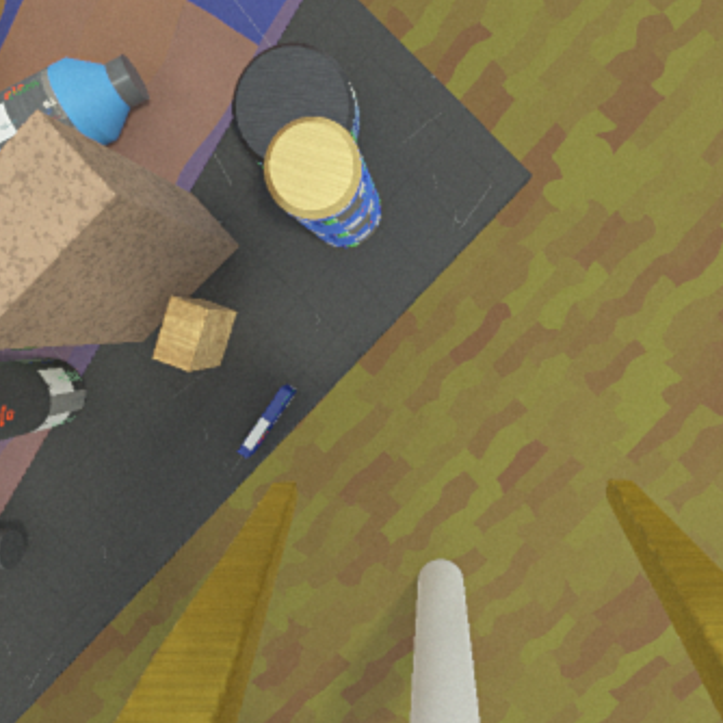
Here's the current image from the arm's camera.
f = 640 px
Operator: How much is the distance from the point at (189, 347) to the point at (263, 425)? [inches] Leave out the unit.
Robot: 3.2
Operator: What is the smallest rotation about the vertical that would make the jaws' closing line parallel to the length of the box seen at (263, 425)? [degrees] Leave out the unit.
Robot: 54
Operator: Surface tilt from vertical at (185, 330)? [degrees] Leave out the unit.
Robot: 90
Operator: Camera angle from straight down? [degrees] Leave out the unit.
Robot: 7
